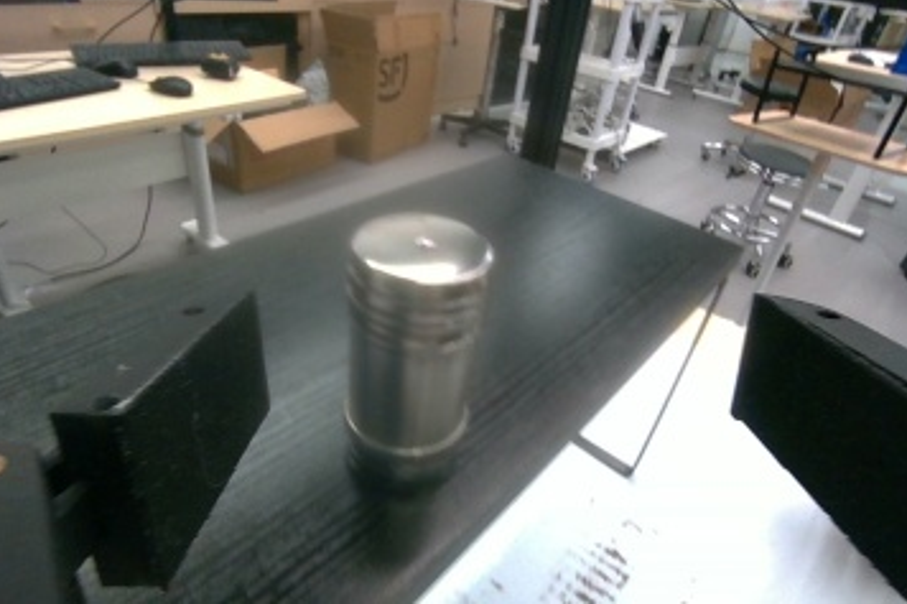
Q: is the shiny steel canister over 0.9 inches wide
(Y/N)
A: Y
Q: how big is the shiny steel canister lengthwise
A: 3.4 inches
